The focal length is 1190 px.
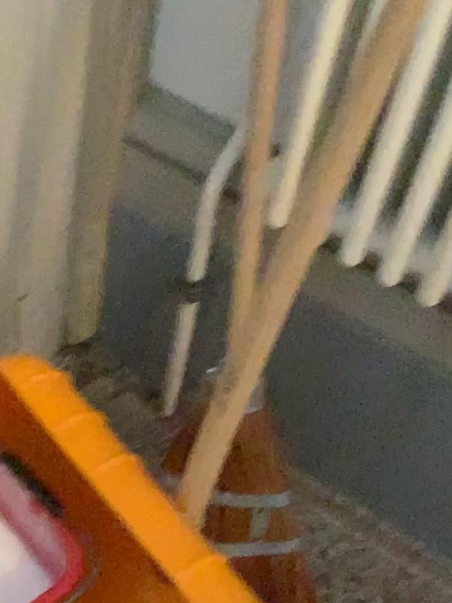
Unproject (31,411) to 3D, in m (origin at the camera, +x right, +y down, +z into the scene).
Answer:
(-0.21, 0.12, 1.29)

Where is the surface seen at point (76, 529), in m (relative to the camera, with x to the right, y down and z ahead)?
(-0.17, 0.25, 1.31)

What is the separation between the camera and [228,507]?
1365 mm

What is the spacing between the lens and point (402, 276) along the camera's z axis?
1.34 metres

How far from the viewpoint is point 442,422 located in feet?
4.75

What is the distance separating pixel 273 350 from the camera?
1525 millimetres

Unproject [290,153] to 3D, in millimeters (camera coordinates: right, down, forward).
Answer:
(59, -137, 1115)

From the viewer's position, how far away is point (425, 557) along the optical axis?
1.56 meters

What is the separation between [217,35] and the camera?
137 cm

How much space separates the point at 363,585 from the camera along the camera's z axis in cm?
151

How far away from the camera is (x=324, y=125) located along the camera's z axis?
1.10 m

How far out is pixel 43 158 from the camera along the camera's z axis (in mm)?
1390
